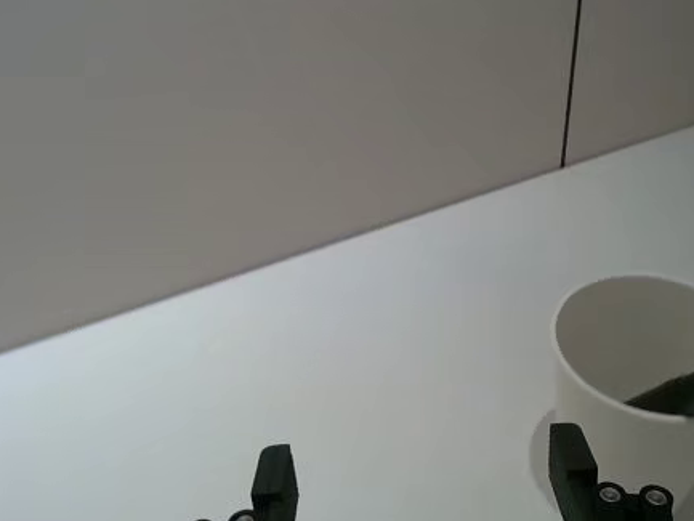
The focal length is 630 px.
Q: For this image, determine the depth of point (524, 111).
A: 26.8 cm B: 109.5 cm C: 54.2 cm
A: C
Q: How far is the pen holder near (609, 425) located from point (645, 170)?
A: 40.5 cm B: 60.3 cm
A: A
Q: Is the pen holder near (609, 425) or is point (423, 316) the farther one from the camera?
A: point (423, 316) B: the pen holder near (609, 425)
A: A
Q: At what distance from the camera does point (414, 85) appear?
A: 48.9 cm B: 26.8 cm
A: A
